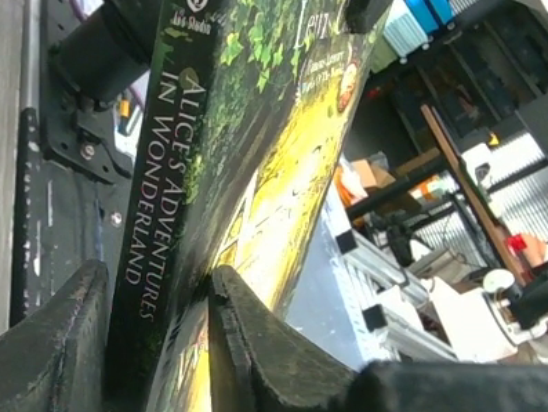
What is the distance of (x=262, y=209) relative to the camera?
0.545 ft

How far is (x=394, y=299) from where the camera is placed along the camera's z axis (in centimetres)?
88.4

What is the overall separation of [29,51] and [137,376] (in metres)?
0.397

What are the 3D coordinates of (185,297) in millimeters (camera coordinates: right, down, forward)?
(-19, 20, 127)

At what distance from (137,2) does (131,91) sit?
0.131m

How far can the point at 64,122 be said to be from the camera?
0.428 m

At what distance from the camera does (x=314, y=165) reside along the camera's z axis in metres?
0.208

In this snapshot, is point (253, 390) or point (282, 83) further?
point (282, 83)

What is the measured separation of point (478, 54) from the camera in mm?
4722

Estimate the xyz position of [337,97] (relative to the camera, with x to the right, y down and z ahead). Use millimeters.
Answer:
(20, -36, 202)

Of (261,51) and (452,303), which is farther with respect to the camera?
(452,303)

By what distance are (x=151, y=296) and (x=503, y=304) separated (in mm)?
996

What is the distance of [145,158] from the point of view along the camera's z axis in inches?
4.35

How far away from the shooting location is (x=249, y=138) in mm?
132

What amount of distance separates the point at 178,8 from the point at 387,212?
3.838 m

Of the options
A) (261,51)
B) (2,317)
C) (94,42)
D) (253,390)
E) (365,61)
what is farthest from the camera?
(94,42)

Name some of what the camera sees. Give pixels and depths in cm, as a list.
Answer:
- book (229, 103): 11.4 cm

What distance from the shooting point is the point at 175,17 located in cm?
10.1
